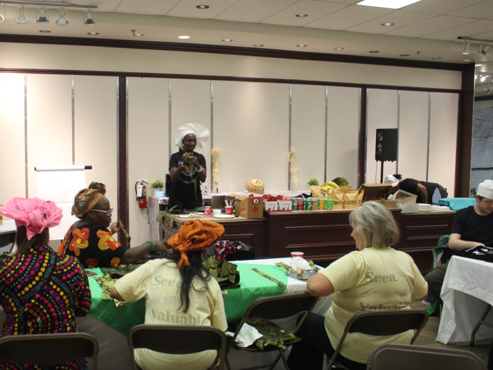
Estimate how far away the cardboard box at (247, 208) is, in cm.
549.6
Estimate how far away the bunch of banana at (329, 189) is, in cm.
657.2
